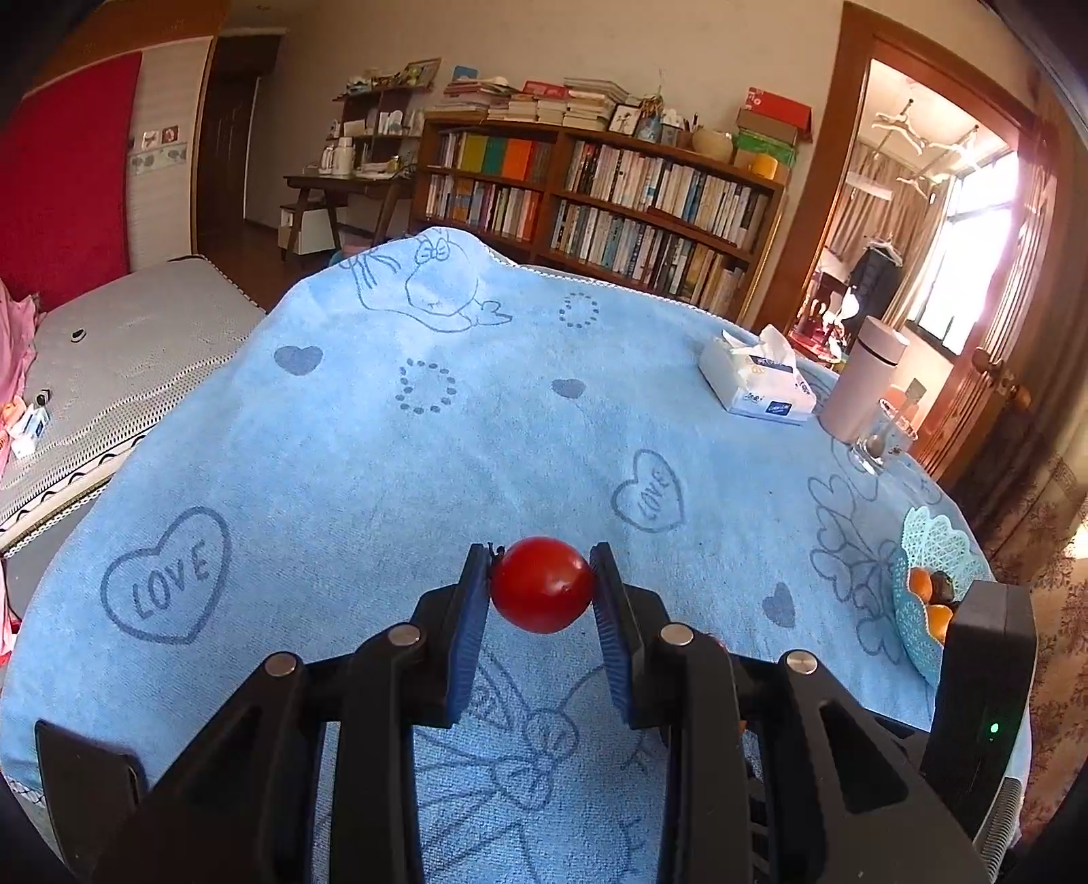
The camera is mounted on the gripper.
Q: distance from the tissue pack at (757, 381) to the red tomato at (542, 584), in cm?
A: 38.1 centimetres
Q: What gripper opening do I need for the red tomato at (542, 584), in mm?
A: 28 millimetres
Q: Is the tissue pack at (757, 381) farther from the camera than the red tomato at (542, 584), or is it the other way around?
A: the tissue pack
